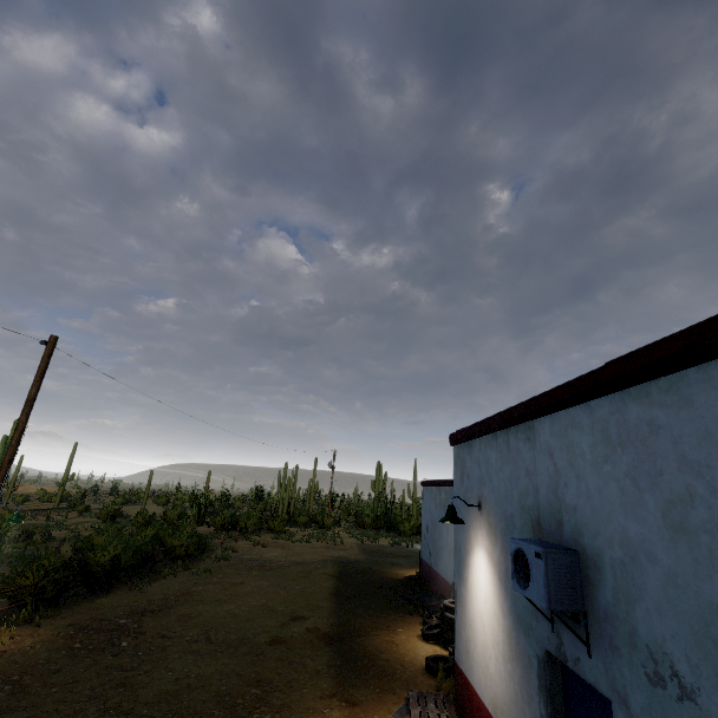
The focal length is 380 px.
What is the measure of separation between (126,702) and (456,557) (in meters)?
6.39

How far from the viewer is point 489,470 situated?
642cm

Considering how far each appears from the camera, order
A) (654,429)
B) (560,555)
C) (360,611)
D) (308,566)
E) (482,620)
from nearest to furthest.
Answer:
1. (654,429)
2. (560,555)
3. (482,620)
4. (360,611)
5. (308,566)

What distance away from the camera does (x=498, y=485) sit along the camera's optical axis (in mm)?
5984

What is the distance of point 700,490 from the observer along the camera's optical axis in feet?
8.58

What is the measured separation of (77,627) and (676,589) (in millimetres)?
13315

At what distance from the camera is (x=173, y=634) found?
971 centimetres

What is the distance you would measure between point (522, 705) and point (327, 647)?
20.0 feet

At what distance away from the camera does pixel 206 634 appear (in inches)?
381

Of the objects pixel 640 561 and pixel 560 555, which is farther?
pixel 560 555

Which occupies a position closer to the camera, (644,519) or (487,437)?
(644,519)

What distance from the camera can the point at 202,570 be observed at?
1649cm

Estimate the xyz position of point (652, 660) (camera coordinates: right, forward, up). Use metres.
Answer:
(2.27, 2.91, -2.33)

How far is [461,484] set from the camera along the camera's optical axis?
7.86m

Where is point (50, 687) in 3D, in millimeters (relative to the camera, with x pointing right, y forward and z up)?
(-5627, 7124, -6014)

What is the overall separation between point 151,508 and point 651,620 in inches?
2965

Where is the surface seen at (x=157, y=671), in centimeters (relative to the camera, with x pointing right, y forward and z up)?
(-404, 781, -630)

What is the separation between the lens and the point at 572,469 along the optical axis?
411cm

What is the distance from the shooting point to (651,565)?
2.98 m

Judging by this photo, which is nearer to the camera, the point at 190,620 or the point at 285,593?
the point at 190,620

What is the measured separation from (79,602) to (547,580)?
48.5 feet

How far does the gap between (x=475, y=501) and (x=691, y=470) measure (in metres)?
4.65

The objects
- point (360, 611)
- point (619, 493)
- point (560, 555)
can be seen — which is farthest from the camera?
point (360, 611)
